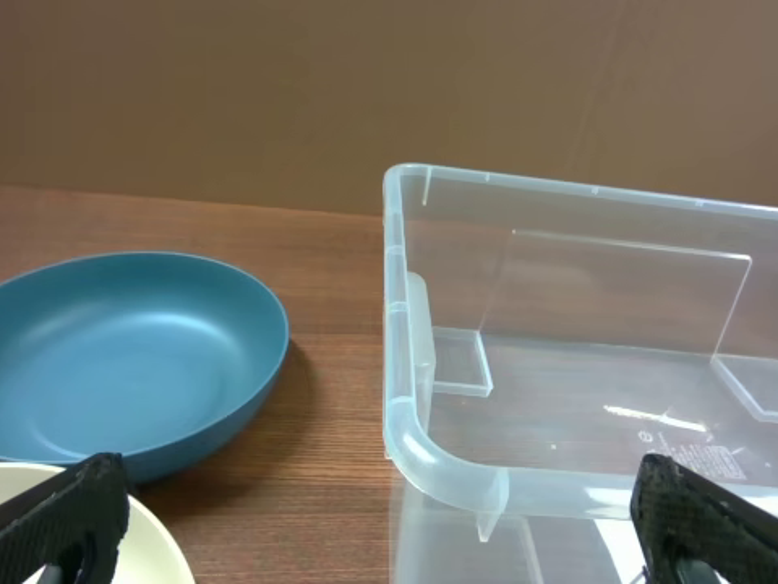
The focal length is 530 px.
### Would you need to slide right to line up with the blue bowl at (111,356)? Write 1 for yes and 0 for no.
0

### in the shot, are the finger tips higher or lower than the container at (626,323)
lower

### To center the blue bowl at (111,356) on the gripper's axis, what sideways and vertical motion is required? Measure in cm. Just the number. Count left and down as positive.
18.7, 12.5

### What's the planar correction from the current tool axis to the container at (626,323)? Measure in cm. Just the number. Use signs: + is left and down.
-19.8, 13.8

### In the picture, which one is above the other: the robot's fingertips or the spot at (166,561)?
the robot's fingertips

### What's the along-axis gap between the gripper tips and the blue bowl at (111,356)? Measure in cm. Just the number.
23.3

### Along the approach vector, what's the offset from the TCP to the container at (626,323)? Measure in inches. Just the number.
11.9

